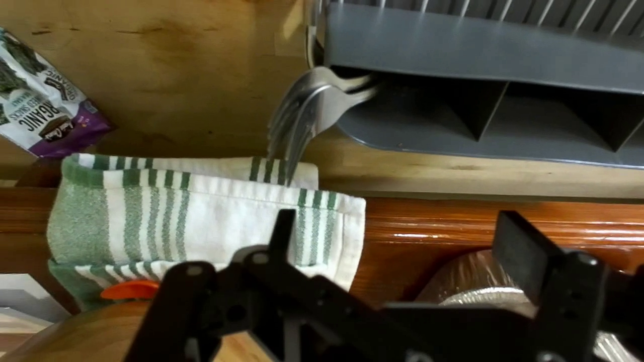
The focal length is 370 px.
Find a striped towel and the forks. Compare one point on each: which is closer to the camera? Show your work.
Striped towel: at (226, 215), depth ≈ 28.4 cm
Forks: at (319, 98), depth ≈ 18.7 cm
Compare the depths: 18.7 < 28.4
Closer: forks
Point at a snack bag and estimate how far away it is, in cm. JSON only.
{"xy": [45, 101], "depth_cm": 34.1}
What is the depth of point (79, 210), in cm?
26.7
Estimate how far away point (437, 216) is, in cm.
30.4
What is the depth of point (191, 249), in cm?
28.9
